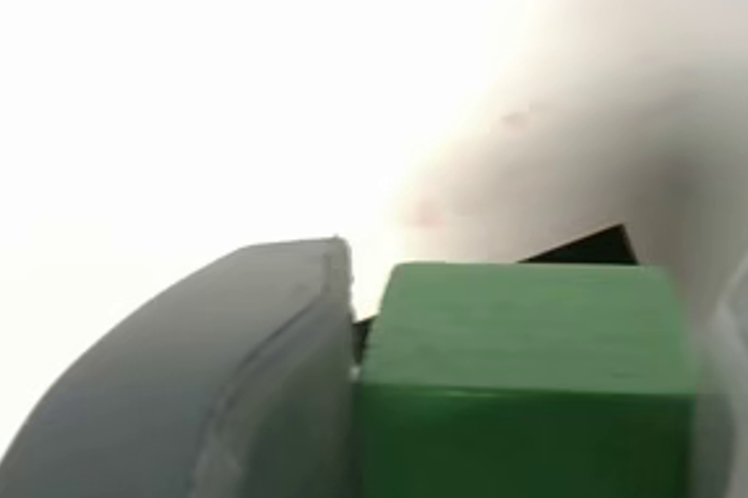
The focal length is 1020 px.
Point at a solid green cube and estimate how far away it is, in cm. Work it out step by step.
Location: (522, 387)
Opposite edges: (360, 453), (689, 453)
Size in pixels = 689 - 360 = 329 px
True size ~ 3.7 cm
Distance = focal length * true size / size in pixels = 1020 * 3.7 / 329 = 11.5 cm
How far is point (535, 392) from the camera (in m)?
0.11
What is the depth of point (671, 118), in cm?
26.9
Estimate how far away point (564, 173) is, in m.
0.28
